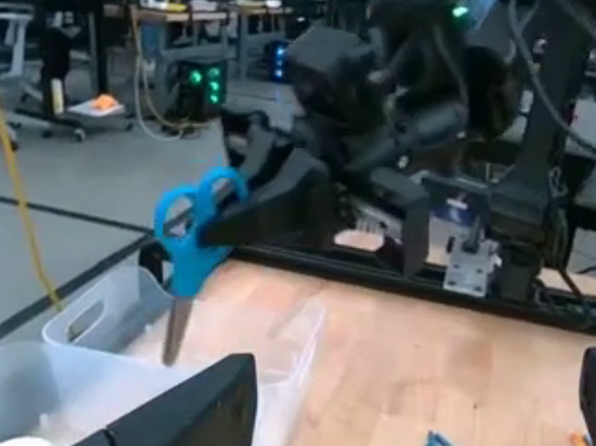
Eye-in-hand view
What is the fingertip distance to the scissors at pixel (197,260)? In mm, please. No need to be exact.
249
